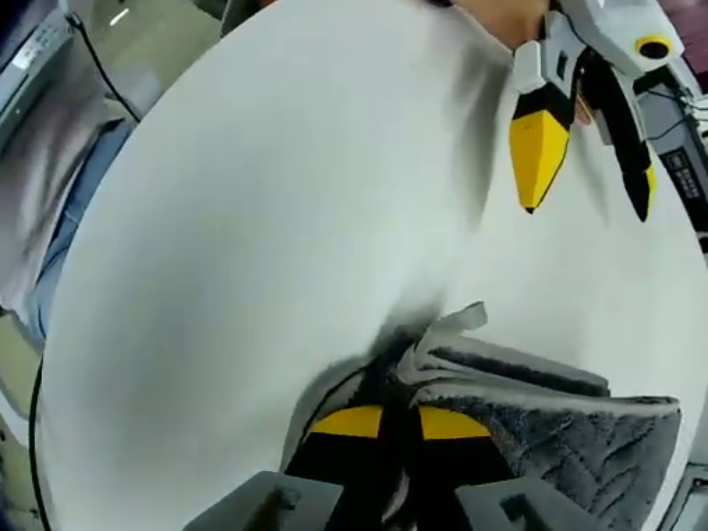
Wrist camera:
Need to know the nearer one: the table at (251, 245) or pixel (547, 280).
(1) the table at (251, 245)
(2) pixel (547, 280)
1
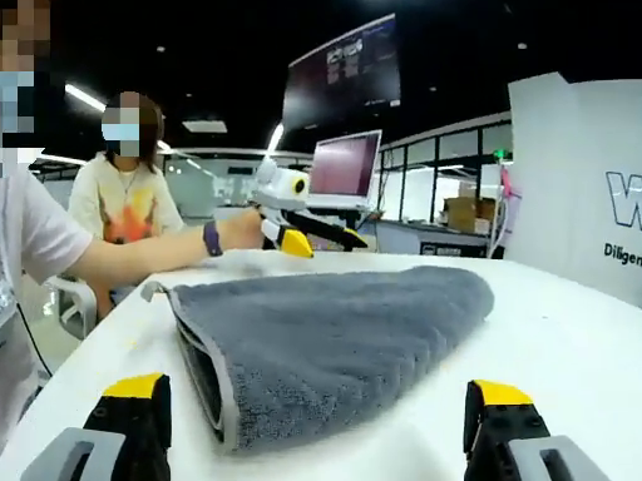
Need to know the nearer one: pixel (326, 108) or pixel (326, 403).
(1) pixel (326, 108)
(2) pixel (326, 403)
2
